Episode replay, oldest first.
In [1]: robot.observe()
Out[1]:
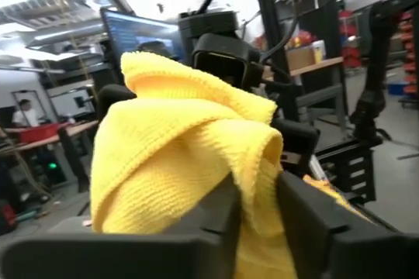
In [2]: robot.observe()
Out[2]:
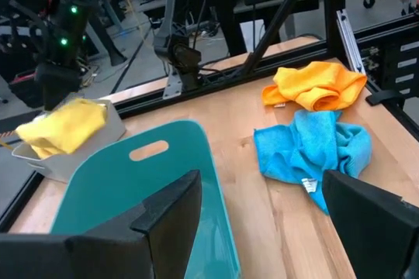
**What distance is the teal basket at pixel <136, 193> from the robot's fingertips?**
35.1 centimeters

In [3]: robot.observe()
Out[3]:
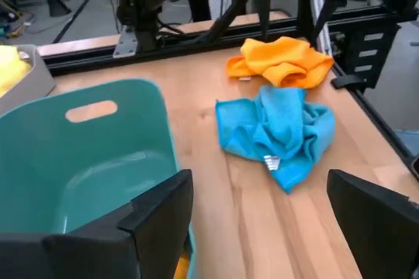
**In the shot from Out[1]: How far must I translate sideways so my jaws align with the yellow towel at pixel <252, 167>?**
0.5 centimeters left

